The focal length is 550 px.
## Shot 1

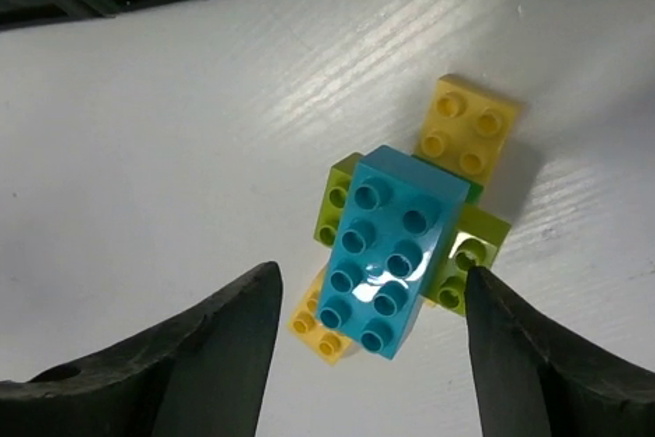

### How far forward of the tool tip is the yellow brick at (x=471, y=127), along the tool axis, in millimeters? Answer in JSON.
{"estimate_mm": 72}

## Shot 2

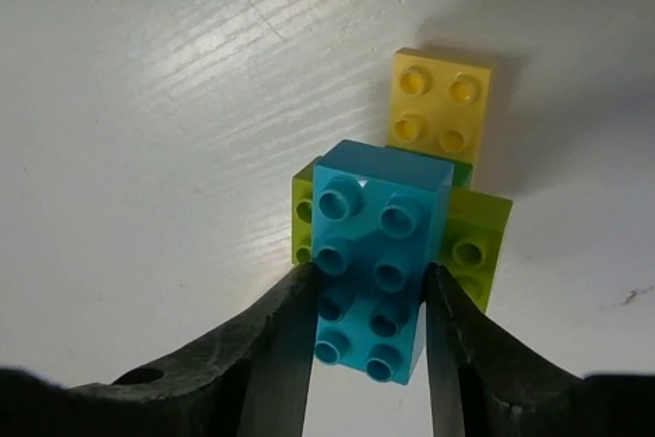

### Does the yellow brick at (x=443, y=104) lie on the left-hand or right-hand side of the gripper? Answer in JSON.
{"estimate": "right"}

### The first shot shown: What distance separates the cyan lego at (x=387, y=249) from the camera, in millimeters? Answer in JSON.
{"estimate_mm": 168}

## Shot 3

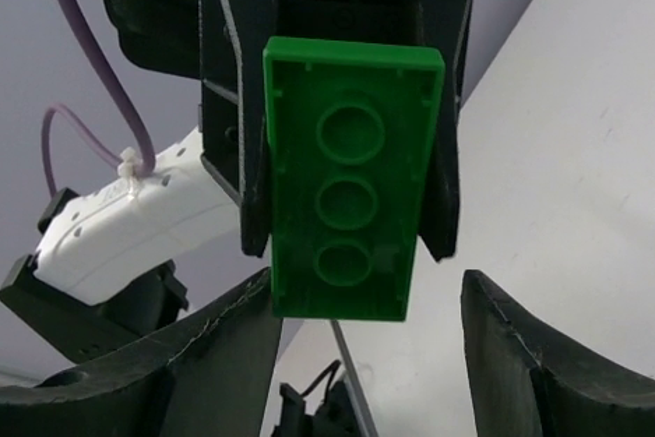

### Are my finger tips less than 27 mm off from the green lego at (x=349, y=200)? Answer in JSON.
{"estimate": false}

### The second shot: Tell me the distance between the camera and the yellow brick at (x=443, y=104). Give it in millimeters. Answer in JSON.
{"estimate_mm": 170}

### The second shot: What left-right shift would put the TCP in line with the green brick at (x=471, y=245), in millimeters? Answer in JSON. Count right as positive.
{"right_mm": 28}

